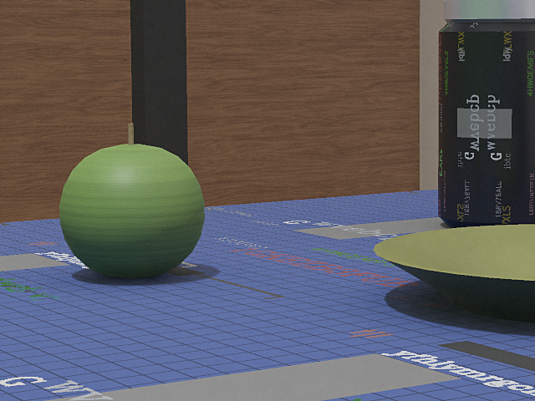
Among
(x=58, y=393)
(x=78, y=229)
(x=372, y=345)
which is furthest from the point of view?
(x=78, y=229)

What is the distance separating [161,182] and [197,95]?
3881 millimetres

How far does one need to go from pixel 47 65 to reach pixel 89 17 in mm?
189

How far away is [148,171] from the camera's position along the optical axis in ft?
2.358

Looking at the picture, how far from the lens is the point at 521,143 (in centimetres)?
88.8

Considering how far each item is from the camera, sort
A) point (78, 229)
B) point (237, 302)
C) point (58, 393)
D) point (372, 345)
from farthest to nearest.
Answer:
point (78, 229), point (237, 302), point (372, 345), point (58, 393)

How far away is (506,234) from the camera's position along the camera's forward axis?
743 millimetres

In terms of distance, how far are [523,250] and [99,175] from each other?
7.86 inches

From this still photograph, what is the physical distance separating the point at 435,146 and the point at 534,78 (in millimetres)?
4252

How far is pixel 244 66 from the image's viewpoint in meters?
4.686

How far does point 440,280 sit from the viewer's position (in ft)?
2.047

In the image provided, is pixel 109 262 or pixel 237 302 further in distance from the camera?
pixel 109 262

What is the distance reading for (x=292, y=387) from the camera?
0.518m

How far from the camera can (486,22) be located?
0.888 meters

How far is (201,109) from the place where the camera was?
4598 millimetres

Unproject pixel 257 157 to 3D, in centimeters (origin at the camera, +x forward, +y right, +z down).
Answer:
(474.4, -3.1, -12.9)

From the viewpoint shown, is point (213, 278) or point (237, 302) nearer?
point (237, 302)

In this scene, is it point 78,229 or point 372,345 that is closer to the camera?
point 372,345

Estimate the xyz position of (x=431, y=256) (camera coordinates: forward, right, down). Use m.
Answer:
(0.707, 0.074, 0.025)

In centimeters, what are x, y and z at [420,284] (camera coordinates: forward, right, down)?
(72.1, 7.0, 3.8)

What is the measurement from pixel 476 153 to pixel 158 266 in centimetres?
24.2

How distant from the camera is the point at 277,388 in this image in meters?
0.517

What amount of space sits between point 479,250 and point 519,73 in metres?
0.186
